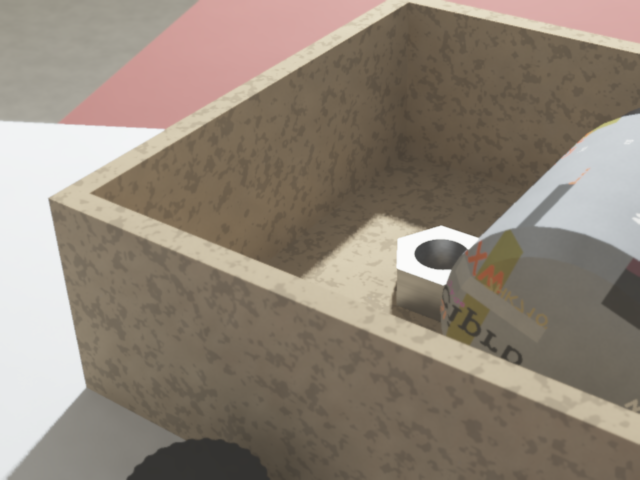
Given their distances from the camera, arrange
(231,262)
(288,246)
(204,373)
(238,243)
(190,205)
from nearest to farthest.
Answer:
(231,262), (204,373), (190,205), (238,243), (288,246)

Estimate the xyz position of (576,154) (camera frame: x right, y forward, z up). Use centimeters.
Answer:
(7.9, 32.0, 2.6)

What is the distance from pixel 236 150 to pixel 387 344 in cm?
13.6

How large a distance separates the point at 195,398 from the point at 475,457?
0.098m

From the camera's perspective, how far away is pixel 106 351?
333 millimetres

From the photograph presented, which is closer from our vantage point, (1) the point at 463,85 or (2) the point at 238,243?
(2) the point at 238,243

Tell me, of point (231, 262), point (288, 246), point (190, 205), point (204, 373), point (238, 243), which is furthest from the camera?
point (288, 246)

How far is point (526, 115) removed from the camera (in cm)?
42.7

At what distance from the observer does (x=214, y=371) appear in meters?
0.302

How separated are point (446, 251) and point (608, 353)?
0.395ft

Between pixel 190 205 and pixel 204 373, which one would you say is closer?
pixel 204 373

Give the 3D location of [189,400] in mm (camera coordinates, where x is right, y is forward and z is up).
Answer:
(-40, 318, -49)

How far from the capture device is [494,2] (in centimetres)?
64.0

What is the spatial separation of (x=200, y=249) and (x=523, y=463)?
0.103 metres

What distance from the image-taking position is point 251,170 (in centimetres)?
37.9

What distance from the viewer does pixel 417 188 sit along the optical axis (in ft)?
1.473

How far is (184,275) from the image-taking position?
289 millimetres

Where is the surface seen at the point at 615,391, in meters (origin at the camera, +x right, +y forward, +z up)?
(0.079, 0.279, -0.041)

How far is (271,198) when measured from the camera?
0.395 metres

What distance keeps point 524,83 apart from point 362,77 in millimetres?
65

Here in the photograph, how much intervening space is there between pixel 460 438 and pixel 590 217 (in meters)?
0.069

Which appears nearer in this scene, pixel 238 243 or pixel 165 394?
pixel 165 394

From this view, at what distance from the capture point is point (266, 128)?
37.8cm
